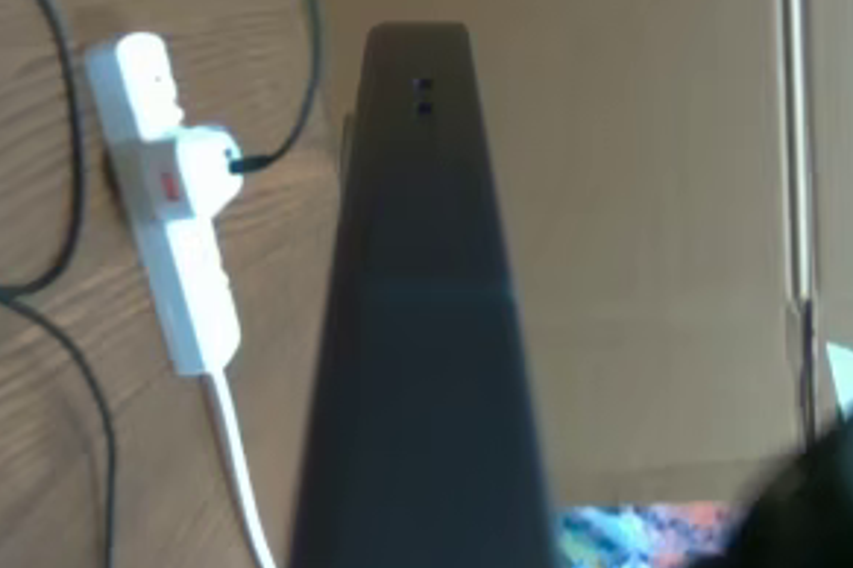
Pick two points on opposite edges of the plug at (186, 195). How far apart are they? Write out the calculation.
Actual span ~ 20.6 cm
Edge pixels: (138, 33), (234, 352)
Apparent span = sqrt((234 - 138)**2 + (352 - 33)**2) = 333 px
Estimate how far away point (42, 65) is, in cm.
49.7
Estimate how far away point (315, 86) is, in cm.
90.7
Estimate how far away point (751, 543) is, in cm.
25.8
